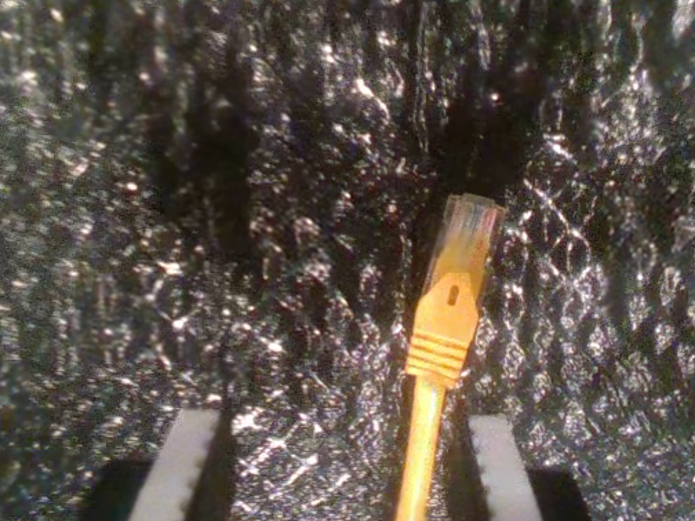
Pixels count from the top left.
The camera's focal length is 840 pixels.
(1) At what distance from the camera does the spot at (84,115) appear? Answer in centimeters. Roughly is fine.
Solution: 15 cm.
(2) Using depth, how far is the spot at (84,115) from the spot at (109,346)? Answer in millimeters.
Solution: 49 mm.
